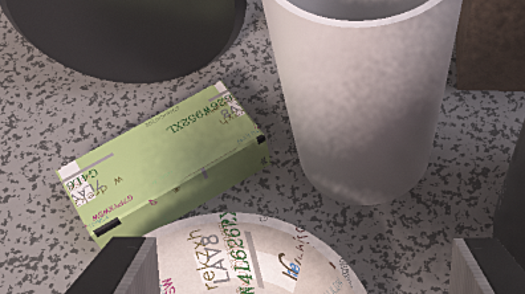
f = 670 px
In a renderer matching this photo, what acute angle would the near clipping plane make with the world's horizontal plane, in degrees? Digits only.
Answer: 35
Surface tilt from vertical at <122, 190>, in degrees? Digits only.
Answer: 90
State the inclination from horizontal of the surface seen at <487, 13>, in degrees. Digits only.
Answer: 90
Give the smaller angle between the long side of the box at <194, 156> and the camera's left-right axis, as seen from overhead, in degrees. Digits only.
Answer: 31
